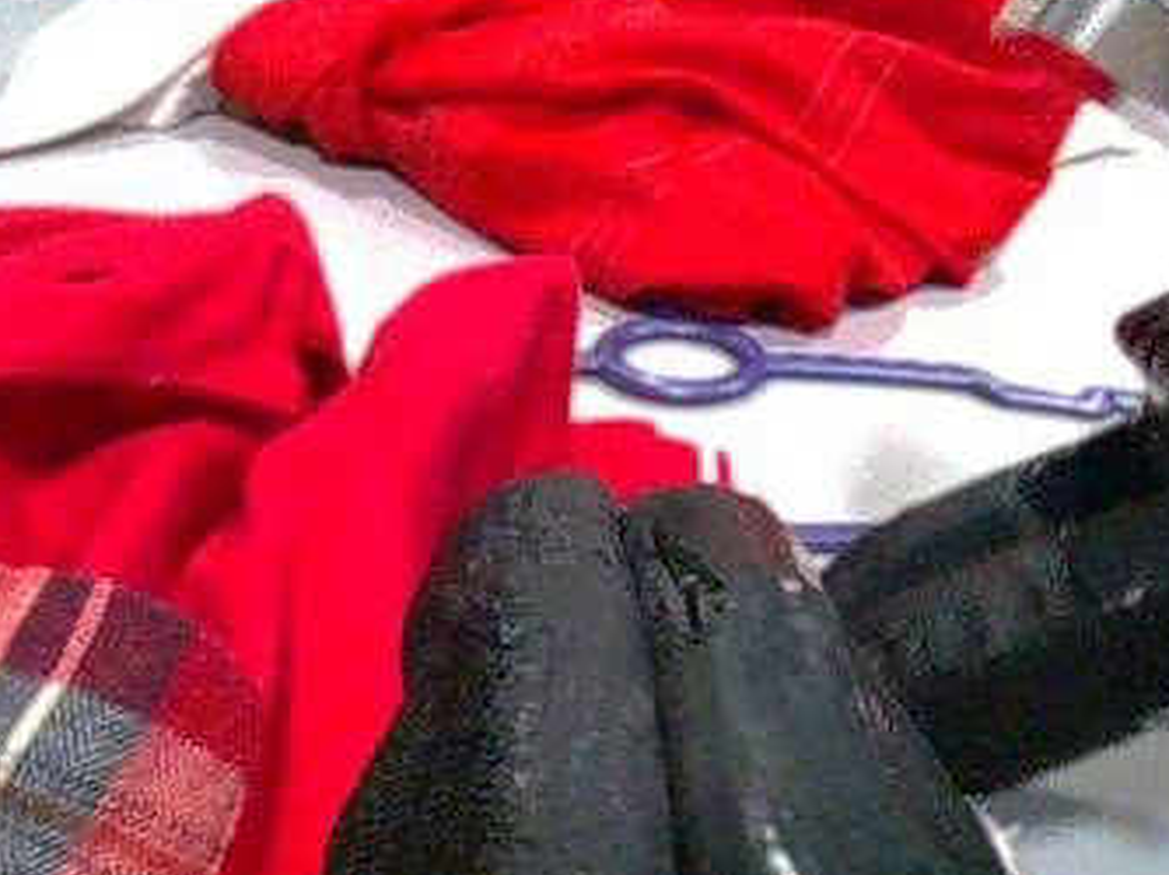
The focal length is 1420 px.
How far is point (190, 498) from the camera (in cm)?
21.0
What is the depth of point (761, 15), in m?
0.453
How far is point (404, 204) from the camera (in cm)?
47.4
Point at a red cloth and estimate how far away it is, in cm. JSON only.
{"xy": [778, 120], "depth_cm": 42.2}
